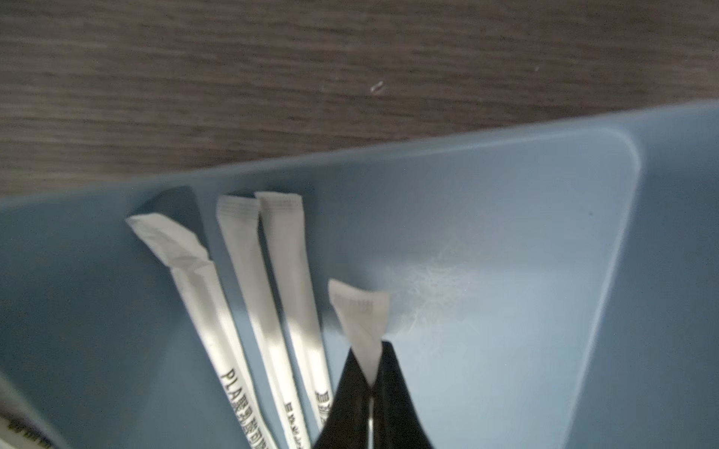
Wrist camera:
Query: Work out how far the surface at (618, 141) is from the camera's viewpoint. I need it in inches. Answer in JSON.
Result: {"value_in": 2.9}
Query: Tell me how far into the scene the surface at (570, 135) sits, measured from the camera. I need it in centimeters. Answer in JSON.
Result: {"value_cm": 7.4}
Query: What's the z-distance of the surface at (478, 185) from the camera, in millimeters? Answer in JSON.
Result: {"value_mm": 78}
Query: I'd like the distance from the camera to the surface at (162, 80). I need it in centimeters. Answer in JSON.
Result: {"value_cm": 7.1}
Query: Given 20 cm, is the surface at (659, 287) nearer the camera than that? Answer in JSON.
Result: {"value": true}
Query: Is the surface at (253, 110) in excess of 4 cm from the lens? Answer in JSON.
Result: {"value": true}
